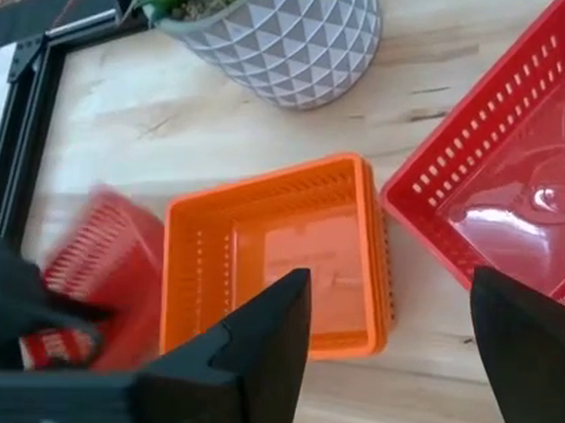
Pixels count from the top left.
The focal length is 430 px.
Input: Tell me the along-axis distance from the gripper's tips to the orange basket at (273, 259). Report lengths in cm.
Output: 21.7
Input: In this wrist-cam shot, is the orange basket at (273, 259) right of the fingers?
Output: no
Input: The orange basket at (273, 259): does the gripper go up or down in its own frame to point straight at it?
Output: down
